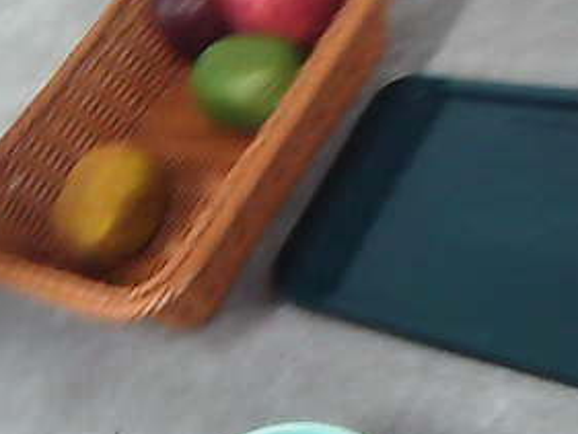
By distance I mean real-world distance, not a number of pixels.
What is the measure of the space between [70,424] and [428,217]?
0.714 feet

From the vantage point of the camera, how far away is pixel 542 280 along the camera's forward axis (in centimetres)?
42.3

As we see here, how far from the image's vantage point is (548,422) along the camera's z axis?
0.382 metres

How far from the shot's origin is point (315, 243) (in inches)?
19.45

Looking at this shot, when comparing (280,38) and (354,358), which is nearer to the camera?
(354,358)

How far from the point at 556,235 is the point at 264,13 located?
212mm

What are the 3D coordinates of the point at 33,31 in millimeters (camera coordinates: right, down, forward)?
(-205, -148, 770)

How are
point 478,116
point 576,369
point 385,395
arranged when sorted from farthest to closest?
point 478,116
point 385,395
point 576,369

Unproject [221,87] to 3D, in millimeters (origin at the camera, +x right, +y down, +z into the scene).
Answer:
(-38, -72, 528)

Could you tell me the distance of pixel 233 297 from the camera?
500 millimetres

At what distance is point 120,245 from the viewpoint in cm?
51.9

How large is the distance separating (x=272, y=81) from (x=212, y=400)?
0.178 meters

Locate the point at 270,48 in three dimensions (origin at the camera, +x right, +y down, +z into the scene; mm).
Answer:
(-10, -93, 526)

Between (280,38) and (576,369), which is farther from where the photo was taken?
(280,38)

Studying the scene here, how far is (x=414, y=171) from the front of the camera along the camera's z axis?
499 millimetres

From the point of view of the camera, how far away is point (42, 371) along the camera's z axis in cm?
52.2

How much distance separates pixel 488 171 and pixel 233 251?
0.138 metres

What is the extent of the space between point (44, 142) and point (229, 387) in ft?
0.689

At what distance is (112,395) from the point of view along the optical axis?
0.489 meters

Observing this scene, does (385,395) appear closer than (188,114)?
Yes

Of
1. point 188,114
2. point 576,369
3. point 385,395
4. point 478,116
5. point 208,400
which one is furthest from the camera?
point 188,114

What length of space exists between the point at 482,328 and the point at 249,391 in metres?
0.119

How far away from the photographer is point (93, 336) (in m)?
0.524
